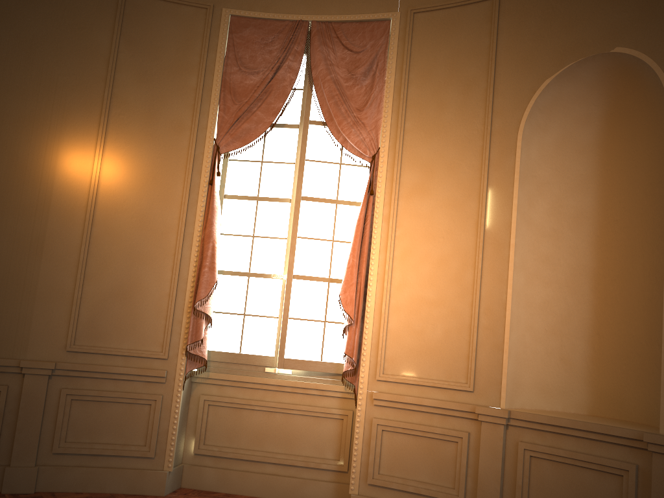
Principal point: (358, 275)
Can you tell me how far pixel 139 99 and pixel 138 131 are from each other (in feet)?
0.84

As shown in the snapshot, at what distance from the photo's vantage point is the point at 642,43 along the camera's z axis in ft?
11.2

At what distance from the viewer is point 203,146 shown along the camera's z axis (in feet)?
14.7

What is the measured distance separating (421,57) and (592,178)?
153 centimetres

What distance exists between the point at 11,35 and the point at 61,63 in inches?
13.9

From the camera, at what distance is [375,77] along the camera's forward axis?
4397 millimetres

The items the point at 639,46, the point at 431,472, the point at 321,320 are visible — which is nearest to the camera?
the point at 639,46

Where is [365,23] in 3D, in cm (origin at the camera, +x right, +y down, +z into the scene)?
(5, -199, 453)

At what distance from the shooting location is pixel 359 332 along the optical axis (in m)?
4.12

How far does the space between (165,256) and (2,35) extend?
1909 mm

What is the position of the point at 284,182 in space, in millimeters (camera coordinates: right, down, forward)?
(-600, -752, 4651)

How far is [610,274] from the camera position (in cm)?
379

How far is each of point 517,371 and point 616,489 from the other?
0.89 m

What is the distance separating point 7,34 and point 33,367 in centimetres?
237

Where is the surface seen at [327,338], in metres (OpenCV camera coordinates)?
(-0.24, 0.48, 4.40)

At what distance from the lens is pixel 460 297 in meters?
3.91

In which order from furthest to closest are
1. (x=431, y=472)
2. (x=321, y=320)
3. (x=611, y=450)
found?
1. (x=321, y=320)
2. (x=431, y=472)
3. (x=611, y=450)

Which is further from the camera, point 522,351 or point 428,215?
point 428,215

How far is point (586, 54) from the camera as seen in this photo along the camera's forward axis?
3649mm

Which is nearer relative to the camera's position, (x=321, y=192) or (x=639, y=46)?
(x=639, y=46)

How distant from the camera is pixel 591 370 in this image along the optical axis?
12.4 feet

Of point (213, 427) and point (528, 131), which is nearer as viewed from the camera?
point (528, 131)

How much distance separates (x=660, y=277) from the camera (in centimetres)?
344
